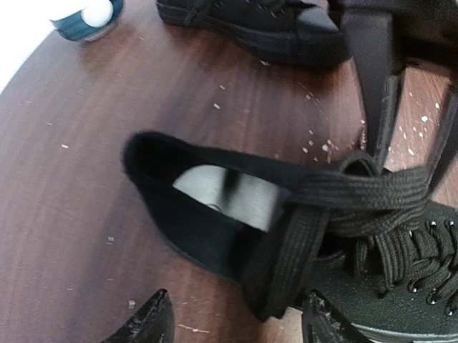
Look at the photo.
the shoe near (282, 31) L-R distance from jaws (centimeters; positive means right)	4
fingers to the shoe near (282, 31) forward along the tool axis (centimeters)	15
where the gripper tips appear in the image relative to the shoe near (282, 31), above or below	below
